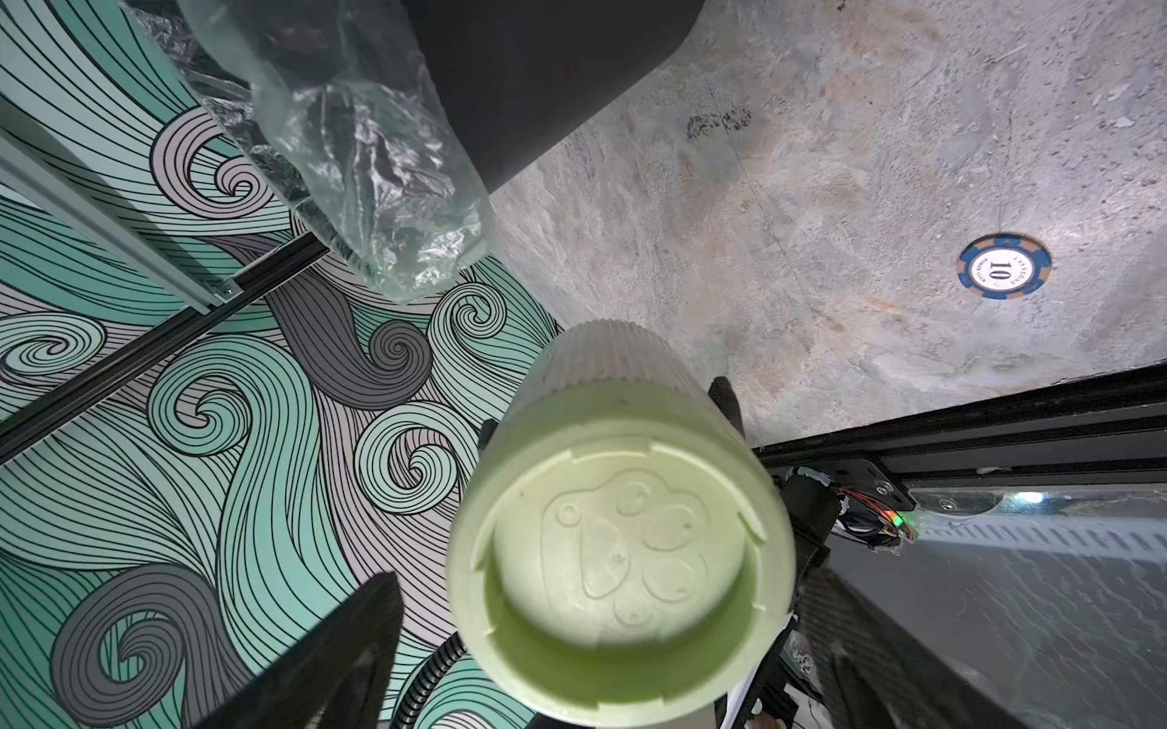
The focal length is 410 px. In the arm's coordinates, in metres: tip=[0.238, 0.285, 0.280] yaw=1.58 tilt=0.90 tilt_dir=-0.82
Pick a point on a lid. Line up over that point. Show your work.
Lid: pixel (622, 555)
Going straight down, the gripper lands at: (596, 593)
Offset right in the picture ≈ 0.000 m
Offset up in the picture ≈ 0.006 m
Picture right, in the arm's axes = (cos(yaw), sin(yaw)) = (cos(1.58), sin(1.58)) = (-0.009, 1.000)
Picture up, in the arm's axes = (-sin(yaw), cos(yaw)) = (-1.000, -0.009)
Move = offset right * picture right + offset up * picture up = 0.000 * (-0.009, 1.000) + 0.006 * (-1.000, -0.009) = (-0.006, 0.000) m
Goal = tip + move = (0.238, 0.285) + (-0.006, 0.000) = (0.232, 0.285) m
Length of the move = sqrt((-0.006)^2 + 0.000^2) = 0.006 m
Lined up before moving (within 0.02 m)? 0.006 < 0.02, so yes
